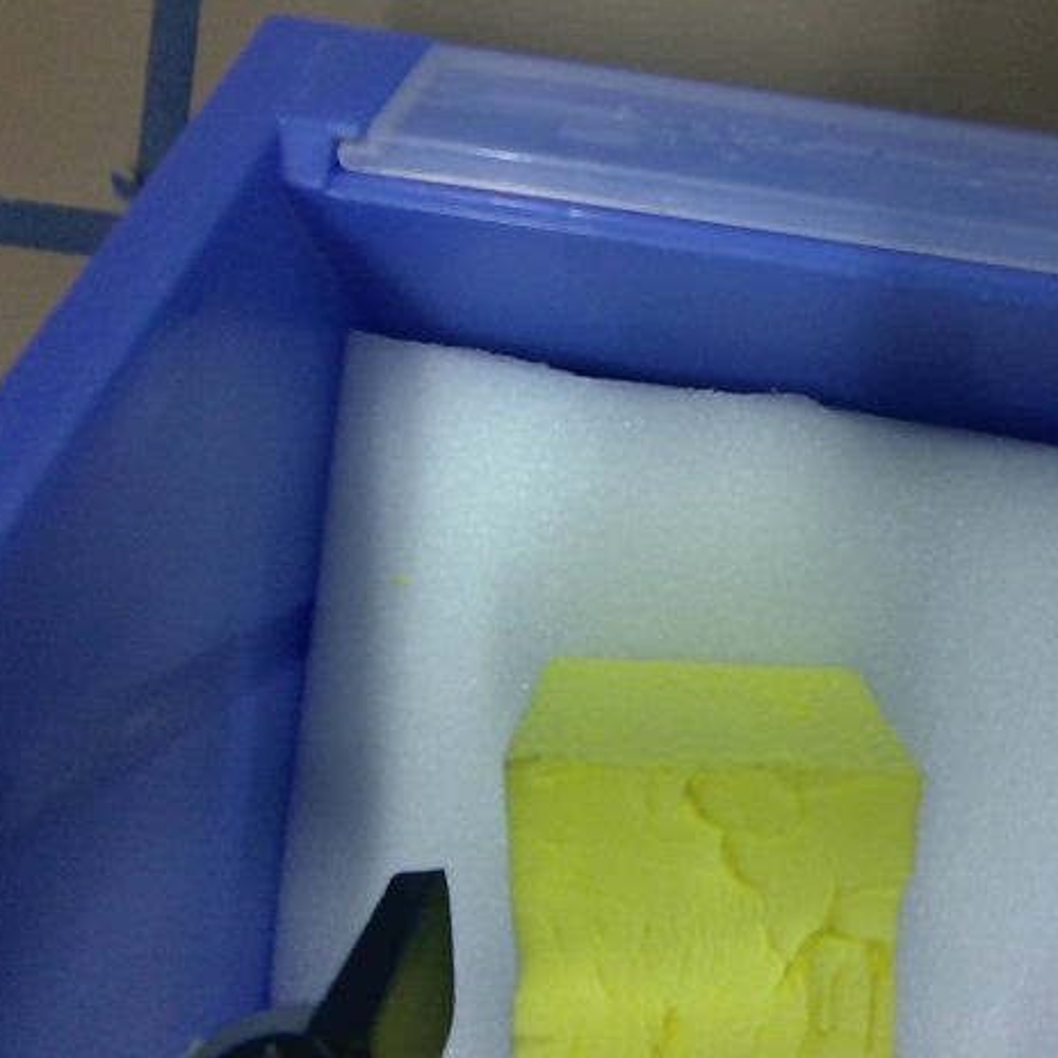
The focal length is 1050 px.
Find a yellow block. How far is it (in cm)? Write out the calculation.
Location: (714, 853)
Endpoints: (511, 858), (913, 858)
Size in pixels = 913 − 511 = 402 px
True size ≈ 5.5 cm
Distance from the camera = focal length × true size ÷ size in pixels = 1050 × 5.5 ÷ 402 = 14.4 cm
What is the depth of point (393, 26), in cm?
22.5
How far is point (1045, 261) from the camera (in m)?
0.164
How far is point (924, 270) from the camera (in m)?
0.164
